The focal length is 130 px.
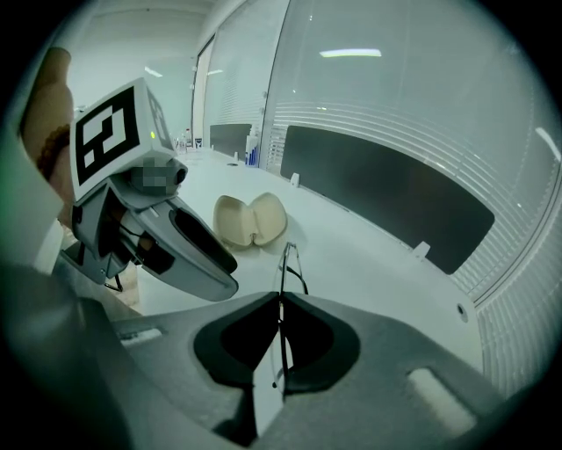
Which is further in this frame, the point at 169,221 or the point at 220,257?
the point at 220,257

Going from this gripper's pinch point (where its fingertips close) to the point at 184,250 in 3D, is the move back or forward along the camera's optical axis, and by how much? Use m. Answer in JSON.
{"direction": "back", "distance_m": 0.030}

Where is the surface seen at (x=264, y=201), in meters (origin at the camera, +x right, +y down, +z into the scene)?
(-0.042, -0.057, 0.325)

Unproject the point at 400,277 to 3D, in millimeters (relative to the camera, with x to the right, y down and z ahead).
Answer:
(282, 125, 238)

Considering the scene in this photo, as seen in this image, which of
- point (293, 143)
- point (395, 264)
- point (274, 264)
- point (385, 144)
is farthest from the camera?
point (293, 143)

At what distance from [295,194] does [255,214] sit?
9.44 inches

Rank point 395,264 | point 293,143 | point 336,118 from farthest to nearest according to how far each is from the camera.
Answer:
point 293,143 → point 336,118 → point 395,264

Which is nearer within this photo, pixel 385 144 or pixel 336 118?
pixel 385 144

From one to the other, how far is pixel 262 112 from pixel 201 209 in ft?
2.17

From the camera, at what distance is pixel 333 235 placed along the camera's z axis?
329mm

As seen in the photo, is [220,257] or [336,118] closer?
[220,257]

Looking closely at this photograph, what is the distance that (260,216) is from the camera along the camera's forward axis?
12.17 inches

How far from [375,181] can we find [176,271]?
491 millimetres

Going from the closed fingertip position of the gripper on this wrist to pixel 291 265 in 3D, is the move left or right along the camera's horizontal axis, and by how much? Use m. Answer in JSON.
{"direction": "right", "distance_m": 0.025}

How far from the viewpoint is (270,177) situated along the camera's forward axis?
25.39 inches

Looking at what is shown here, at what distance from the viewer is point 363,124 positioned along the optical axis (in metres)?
0.34

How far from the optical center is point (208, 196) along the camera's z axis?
16.00 inches

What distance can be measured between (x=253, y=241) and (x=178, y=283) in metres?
0.18

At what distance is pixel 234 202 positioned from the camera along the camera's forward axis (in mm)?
321

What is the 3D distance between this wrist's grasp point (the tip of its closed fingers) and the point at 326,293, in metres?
0.14

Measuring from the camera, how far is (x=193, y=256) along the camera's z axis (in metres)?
0.08

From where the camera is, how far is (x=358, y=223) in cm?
40.0

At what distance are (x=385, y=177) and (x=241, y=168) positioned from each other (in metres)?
0.70

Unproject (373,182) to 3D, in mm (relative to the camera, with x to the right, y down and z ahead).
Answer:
(291, -133, 361)

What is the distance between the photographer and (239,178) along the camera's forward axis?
0.58 metres

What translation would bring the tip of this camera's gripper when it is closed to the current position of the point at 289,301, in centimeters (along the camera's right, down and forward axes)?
(1.3, 0.4, -1.5)

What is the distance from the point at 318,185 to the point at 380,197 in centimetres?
23.6
